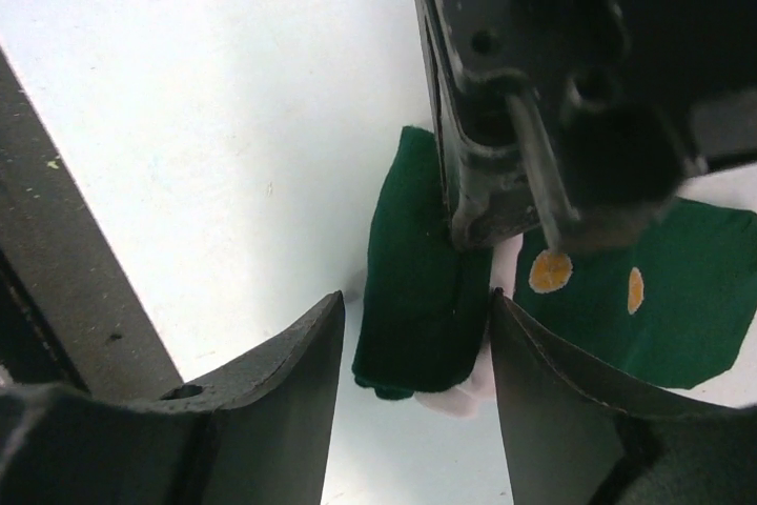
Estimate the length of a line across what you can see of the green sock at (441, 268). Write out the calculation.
Actual size ≈ 3.7 cm
Edge pixels: (368, 259), (489, 275)
Apparent size = √((489 − 368)² + (275 − 259)²) = 122 px
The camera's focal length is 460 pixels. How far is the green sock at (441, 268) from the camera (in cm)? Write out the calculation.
Depth = focal length × actual size ÷ apparent size = 460 × 3.7 ÷ 122 = 14.0 cm
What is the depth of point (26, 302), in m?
0.139
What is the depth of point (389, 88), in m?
0.148
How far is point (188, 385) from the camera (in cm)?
7.8
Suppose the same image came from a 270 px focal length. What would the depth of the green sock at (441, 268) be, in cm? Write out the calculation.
Depth = focal length × actual size ÷ apparent size = 270 × 3.7 ÷ 122 = 8.2 cm
